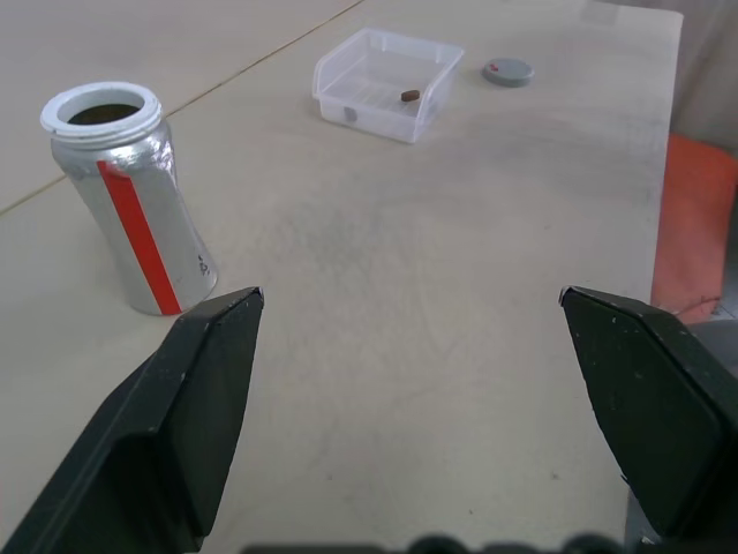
Query: Which is farther from the spot the photo was taken from, the spot at (313, 44) or the spot at (509, 489)?
A. the spot at (313, 44)
B. the spot at (509, 489)
Result: A. the spot at (313, 44)
Query: Compare the depth of the spot at (300, 173) and the jar at (126, 196). Which is farther?
A. the jar at (126, 196)
B. the spot at (300, 173)
Result: B. the spot at (300, 173)
Query: How distant is the jar at (126, 196) from the spot at (607, 115)?
A. 66.8 cm
B. 40.3 cm
Result: B. 40.3 cm
Query: What's the camera's distance to the spot at (607, 115)?
A. 58.8 cm
B. 84.5 cm
C. 28.5 cm
D. 40.9 cm
Result: D. 40.9 cm
